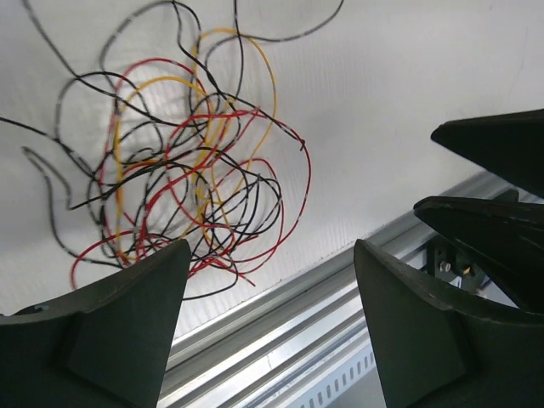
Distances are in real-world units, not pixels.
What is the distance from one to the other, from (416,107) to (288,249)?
0.19 metres

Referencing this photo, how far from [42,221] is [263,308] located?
0.578ft

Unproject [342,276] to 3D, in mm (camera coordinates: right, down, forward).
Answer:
(78, 64, 321)

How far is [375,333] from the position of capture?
0.378 feet

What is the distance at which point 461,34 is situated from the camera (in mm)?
329

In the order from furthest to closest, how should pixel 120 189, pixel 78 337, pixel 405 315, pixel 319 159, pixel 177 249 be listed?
pixel 319 159, pixel 120 189, pixel 177 249, pixel 405 315, pixel 78 337

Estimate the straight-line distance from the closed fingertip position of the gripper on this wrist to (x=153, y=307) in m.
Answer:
0.06

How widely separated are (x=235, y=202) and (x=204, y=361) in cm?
13.0

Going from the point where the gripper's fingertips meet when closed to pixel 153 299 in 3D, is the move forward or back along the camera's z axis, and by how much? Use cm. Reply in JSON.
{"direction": "back", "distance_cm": 4.5}

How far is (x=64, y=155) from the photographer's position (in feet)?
0.59

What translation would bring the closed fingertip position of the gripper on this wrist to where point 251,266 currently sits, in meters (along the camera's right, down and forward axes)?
(-0.009, 0.027, 0.112)

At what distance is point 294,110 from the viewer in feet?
0.82

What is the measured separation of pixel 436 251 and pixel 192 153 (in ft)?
1.00

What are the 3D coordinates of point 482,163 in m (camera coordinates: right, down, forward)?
(0.115, -0.025, 0.167)

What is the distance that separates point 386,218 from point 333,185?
85mm

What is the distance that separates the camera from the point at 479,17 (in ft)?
1.11

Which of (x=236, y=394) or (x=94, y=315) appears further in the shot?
(x=236, y=394)

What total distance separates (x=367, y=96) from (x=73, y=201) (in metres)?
0.24

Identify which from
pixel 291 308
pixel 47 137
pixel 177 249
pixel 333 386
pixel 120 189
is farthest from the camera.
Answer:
pixel 333 386

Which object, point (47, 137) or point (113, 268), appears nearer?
point (47, 137)

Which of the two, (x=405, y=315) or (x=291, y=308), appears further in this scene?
(x=291, y=308)

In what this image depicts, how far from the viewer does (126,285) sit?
0.09 metres

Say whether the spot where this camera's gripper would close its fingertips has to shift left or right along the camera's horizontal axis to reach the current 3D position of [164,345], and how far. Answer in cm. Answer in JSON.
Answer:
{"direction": "left", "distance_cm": 3.3}

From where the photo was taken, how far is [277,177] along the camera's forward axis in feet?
0.84

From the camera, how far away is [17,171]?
17.2 cm

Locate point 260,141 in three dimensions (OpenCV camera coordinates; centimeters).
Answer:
(-0.3, -5.1, 24.1)

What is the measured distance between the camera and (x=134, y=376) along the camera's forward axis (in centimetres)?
9.2
